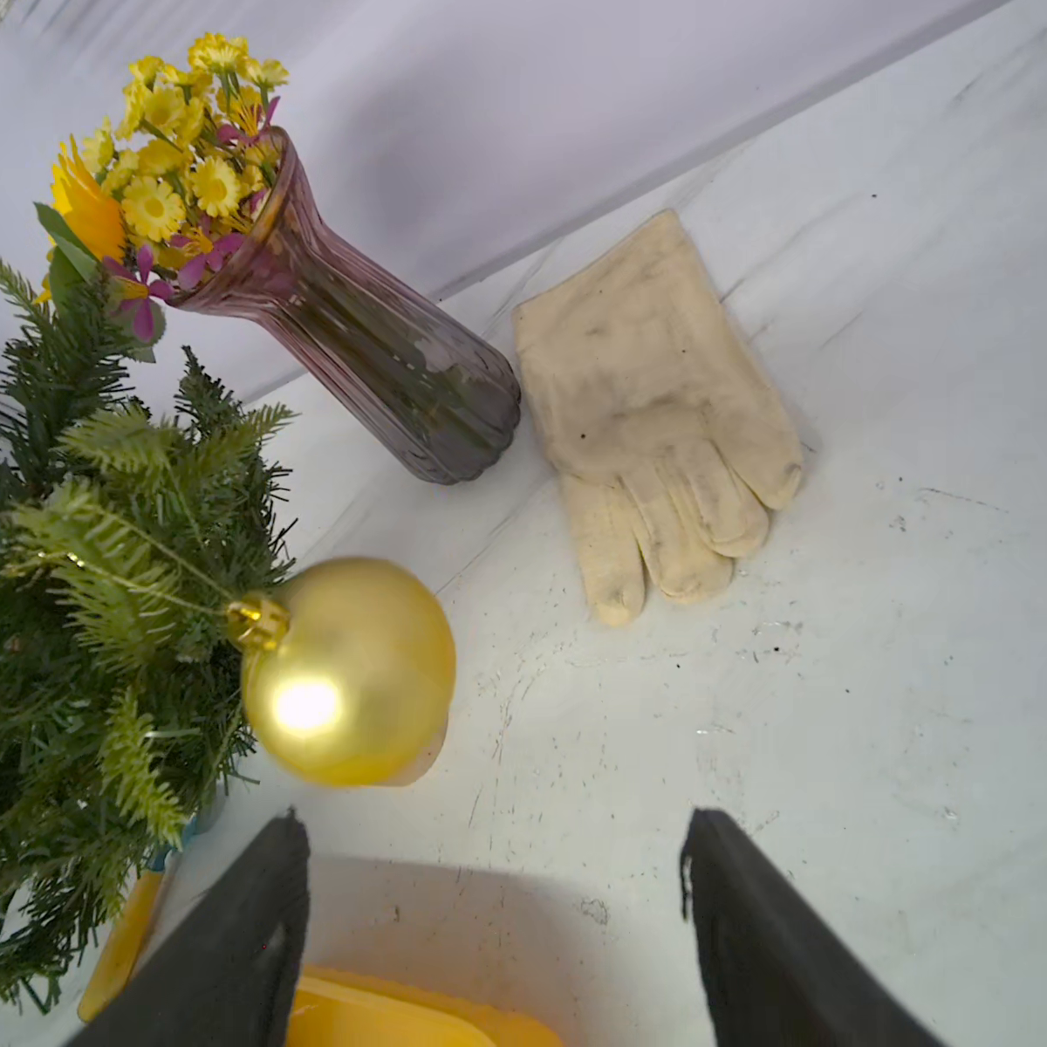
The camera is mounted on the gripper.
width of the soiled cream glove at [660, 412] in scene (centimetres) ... 13.5
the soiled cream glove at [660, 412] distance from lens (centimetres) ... 35.1
